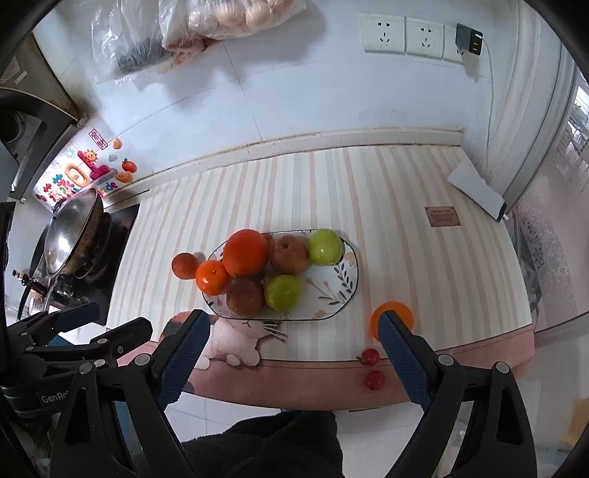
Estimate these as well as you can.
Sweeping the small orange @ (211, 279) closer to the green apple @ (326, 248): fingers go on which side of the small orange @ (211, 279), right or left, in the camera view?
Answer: left
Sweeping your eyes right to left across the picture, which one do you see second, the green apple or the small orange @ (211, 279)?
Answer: the small orange
